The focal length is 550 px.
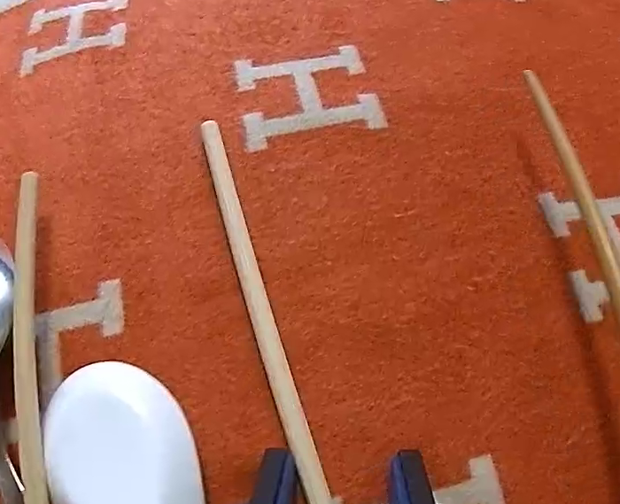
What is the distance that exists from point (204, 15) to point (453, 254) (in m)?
0.139

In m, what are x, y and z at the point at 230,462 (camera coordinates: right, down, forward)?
(-0.020, 0.051, 0.124)

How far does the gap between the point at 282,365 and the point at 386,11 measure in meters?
0.152

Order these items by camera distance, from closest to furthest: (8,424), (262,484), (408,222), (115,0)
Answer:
(262,484), (8,424), (408,222), (115,0)

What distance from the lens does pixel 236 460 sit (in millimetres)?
124

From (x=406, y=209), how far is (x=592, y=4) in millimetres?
171

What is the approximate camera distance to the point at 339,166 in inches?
6.57

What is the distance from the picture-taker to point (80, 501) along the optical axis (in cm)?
10.3

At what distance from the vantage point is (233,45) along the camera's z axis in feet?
0.641

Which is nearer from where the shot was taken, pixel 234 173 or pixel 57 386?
pixel 57 386

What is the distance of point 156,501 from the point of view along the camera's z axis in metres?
0.102

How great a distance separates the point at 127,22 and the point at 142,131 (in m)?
0.067

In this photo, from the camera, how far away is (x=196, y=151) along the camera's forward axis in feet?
0.558

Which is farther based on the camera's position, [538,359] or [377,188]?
[377,188]

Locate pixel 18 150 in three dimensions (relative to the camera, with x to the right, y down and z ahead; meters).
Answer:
(-0.104, -0.039, 0.173)

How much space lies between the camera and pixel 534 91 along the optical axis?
0.178 metres

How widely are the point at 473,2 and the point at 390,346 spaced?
0.164 meters

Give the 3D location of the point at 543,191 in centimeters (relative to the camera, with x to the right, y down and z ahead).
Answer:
(7.5, -2.1, 16.4)

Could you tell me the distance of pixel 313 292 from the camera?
5.75 inches

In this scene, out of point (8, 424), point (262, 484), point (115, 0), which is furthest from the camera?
point (115, 0)

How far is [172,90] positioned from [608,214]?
15.4cm

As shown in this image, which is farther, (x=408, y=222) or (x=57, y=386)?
(x=408, y=222)

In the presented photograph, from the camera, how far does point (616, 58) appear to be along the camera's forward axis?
0.204 m
